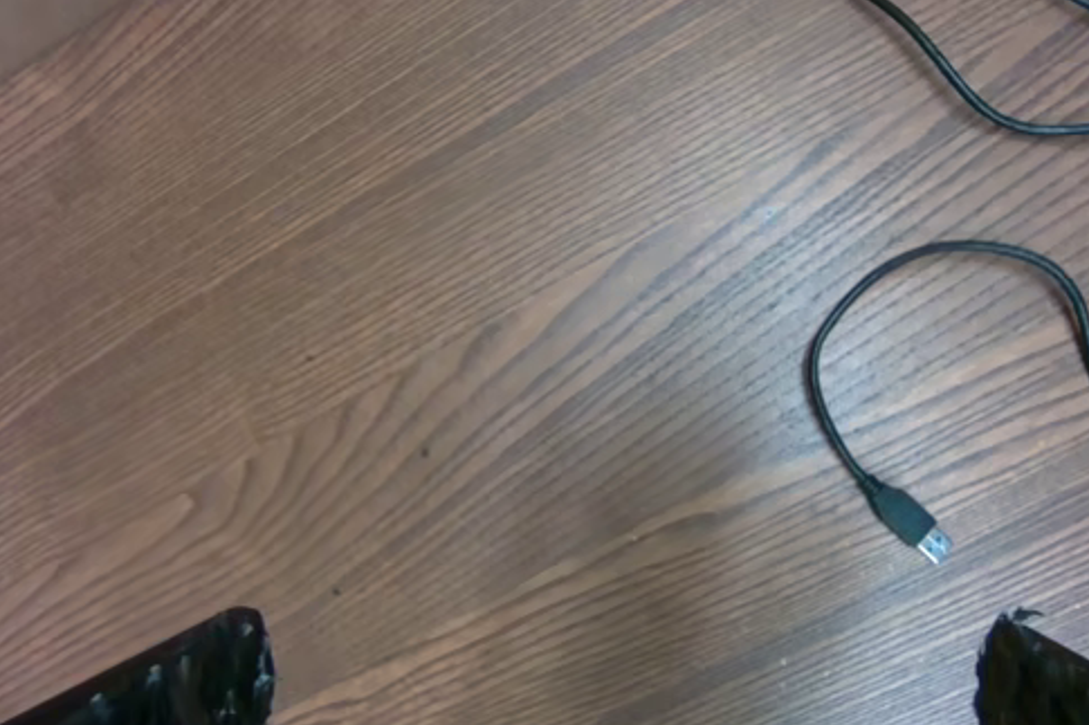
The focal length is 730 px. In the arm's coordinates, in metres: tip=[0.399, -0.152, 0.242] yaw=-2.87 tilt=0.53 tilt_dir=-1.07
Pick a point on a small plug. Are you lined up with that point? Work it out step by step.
Small plug: at (894, 506)
Going straight down, the gripper lands at: (703, 502)
Error right in the image ≈ 0.085 m
Error up in the image ≈ 0.000 m
Image right, in the arm's axes = (cos(yaw), sin(yaw)) = (cos(-2.87), sin(-2.87)) = (-0.963, -0.268)
Image up, in the arm's axes = (-sin(yaw), cos(yaw)) = (0.268, -0.963)
Move = error right · image right + error up · image up = 0.085 · (-0.963, -0.268) + 0.000 · (0.268, -0.963) = (-0.082, -0.023) m
Goal = tip + move = (0.399, -0.152) + (-0.082, -0.023) = (0.317, -0.175) m
Distance to move = √((-0.082)² + (-0.023)²) = 0.085 m
Lined up (within 0.02 m)? 0.085 ≥ 0.02, so no
